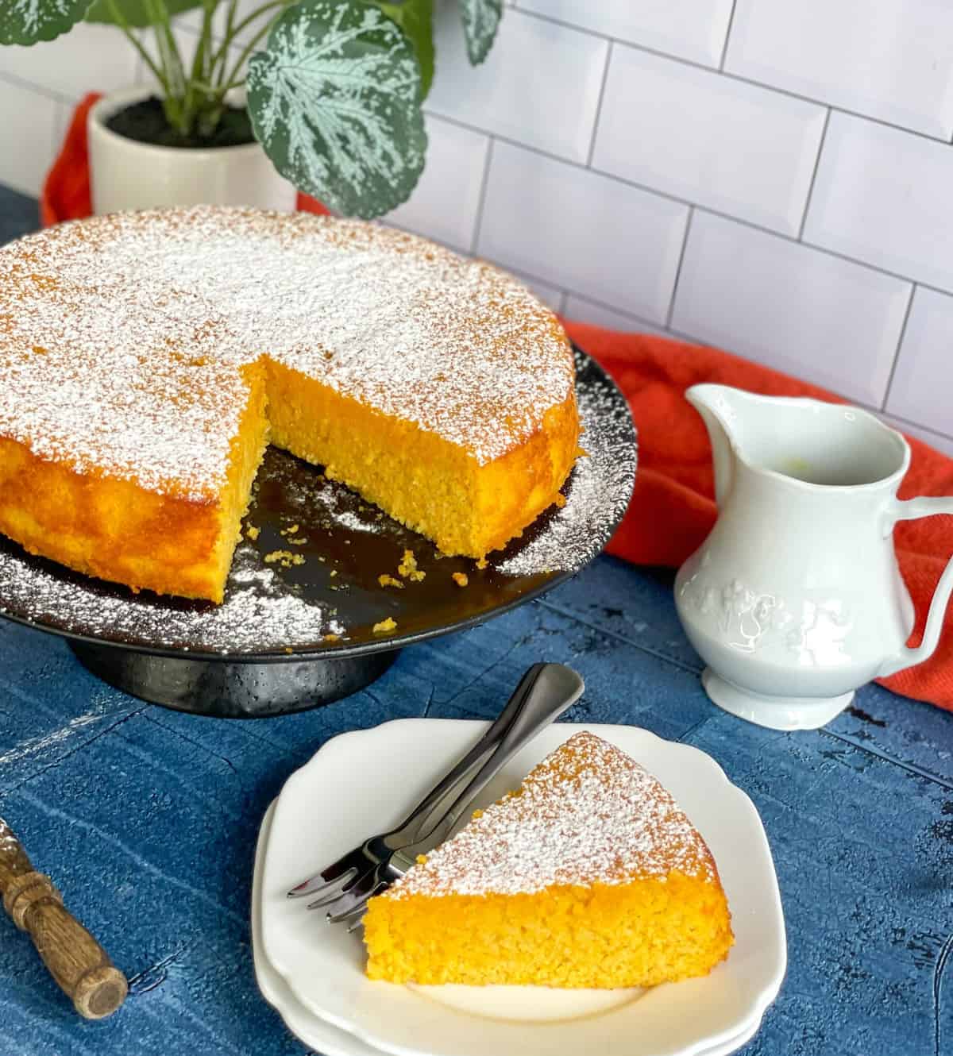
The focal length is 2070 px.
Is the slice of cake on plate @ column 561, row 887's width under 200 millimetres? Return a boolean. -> True
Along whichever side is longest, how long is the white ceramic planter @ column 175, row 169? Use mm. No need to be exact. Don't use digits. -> Ninety-four millimetres
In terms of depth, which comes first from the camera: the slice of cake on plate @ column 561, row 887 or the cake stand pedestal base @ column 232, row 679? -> The slice of cake on plate
